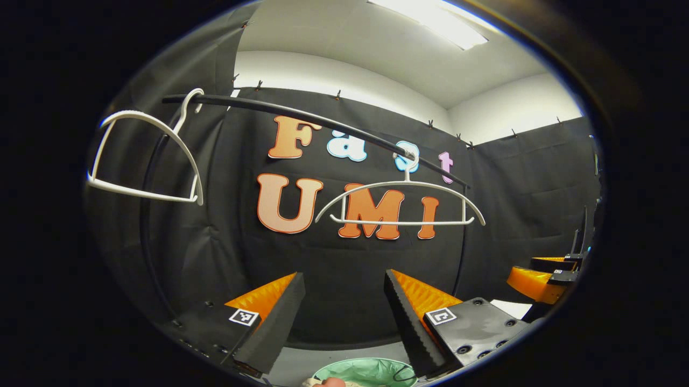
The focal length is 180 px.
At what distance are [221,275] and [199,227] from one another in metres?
0.29

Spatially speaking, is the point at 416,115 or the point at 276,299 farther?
the point at 416,115

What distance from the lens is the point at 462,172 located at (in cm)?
111.4

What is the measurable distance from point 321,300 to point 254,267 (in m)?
0.39

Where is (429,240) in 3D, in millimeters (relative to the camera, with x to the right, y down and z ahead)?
(514, 309, 912)

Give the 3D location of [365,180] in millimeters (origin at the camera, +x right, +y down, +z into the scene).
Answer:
(115, -92, 915)

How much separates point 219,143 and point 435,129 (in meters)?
1.47

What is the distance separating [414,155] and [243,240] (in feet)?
2.71

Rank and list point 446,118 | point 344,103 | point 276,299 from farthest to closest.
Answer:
1. point 446,118
2. point 344,103
3. point 276,299

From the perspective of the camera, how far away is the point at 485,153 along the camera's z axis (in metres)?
1.07

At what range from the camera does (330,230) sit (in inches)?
31.63

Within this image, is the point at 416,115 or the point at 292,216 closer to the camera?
the point at 292,216

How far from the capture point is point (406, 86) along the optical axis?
163.5cm

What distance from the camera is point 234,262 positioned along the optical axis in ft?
2.21

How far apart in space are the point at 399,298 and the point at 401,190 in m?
0.89

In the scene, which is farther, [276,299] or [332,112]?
[332,112]

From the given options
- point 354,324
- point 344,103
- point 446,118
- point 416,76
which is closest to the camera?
point 354,324

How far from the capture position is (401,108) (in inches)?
59.85

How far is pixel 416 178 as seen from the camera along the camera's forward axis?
0.97 meters

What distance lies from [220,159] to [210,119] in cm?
26.4

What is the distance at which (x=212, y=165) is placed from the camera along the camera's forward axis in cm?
67.8

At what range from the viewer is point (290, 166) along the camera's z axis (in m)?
0.83

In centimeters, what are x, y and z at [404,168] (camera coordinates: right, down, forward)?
(36.4, -18.5, 98.5)
